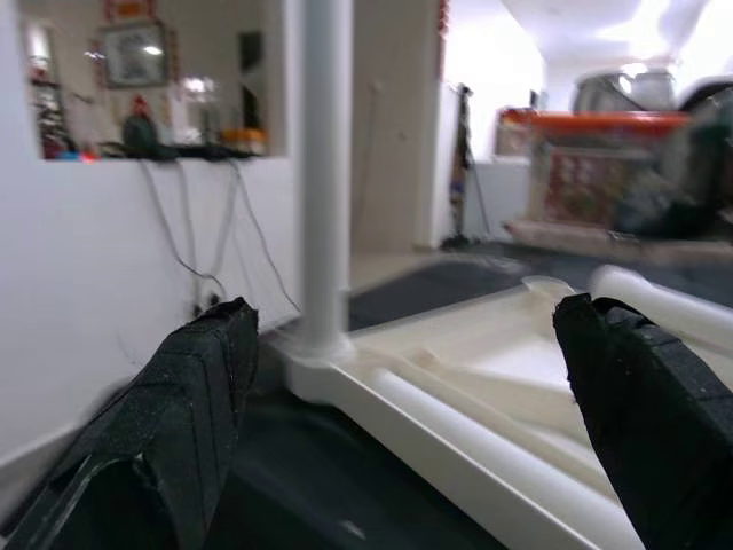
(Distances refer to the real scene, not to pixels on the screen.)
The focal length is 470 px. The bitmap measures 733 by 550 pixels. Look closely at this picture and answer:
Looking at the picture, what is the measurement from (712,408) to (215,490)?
7.5cm

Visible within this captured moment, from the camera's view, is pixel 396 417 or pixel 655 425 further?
pixel 396 417

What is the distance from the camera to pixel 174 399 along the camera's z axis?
0.066 metres

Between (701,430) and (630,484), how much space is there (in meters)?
0.020

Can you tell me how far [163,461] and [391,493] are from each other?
24.1cm

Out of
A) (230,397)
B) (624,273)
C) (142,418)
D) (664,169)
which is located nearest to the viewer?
(142,418)

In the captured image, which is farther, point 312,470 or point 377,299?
point 377,299

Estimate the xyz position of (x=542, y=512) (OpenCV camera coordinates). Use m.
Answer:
(0.083, 0.114, 0.217)

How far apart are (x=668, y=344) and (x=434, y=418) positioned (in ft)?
0.760

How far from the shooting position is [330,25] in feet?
0.926

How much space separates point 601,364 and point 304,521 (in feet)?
0.710

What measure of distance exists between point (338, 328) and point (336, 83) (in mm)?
172

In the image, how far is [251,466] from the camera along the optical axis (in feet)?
0.952

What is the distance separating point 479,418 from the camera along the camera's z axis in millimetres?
299

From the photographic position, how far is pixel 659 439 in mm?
70

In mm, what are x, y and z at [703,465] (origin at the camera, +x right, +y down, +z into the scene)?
(46, 26, 62)

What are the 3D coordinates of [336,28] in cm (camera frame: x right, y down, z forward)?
(-1.8, -15.0, 28.6)

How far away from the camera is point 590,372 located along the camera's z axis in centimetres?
8.8

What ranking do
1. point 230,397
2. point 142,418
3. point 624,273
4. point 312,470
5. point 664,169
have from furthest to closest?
point 664,169
point 624,273
point 312,470
point 230,397
point 142,418

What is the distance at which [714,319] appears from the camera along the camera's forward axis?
0.384m

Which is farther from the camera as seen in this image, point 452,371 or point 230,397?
point 452,371

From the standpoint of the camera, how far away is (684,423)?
66 mm

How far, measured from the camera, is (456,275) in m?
0.720
